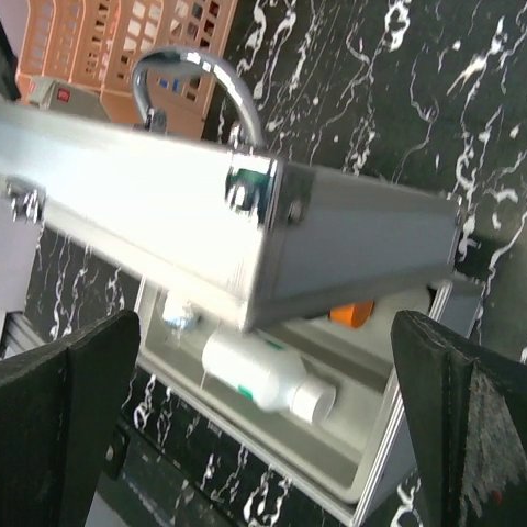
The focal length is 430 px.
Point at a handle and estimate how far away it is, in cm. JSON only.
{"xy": [183, 63], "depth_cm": 19.5}
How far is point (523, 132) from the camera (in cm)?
32.0
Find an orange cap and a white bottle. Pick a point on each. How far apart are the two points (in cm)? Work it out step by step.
Orange cap: pixel (347, 317), depth: about 27.8 cm
White bottle: pixel (264, 370), depth: about 29.9 cm
Offset in the image plane: about 6.7 cm
Depth offset = 29.9 - 27.8 = 2.1 cm
Distance = sqrt(offset in the image plane^2 + depth offset^2) = sqrt(6.7^2 + 2.1^2) = 7.0 cm
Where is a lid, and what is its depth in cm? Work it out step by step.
Pixel: (313, 400)
Edges: (303, 420), (322, 381)
Apparent size = sqrt((322 - 303)^2 + (420 - 381)^2) = 43 px
Real size: about 2.8 cm
Depth = focal length * real size / apparent size = 430 * 2.8 / 43 = 28.0 cm
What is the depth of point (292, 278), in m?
0.114
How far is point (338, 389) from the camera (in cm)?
30.3
